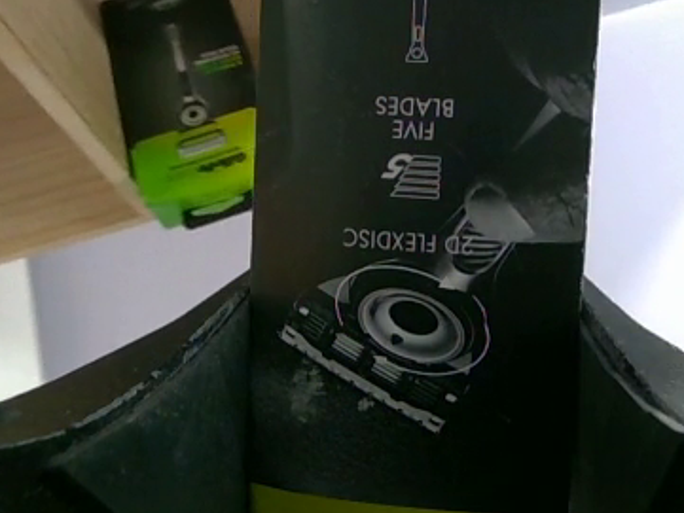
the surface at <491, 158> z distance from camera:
110 mm
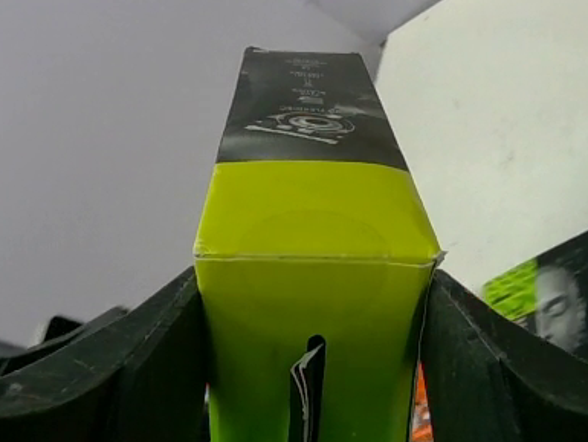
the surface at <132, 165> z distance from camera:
711 mm
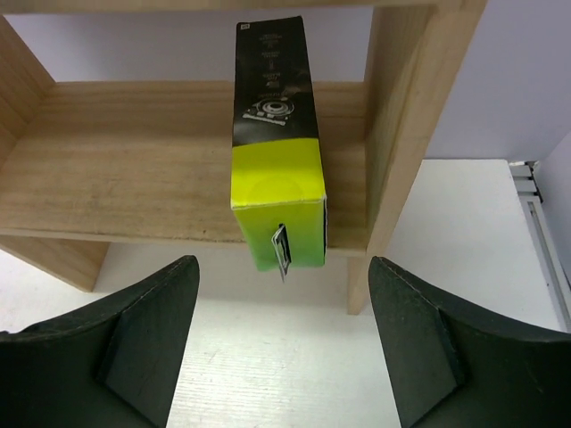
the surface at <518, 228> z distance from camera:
509 mm
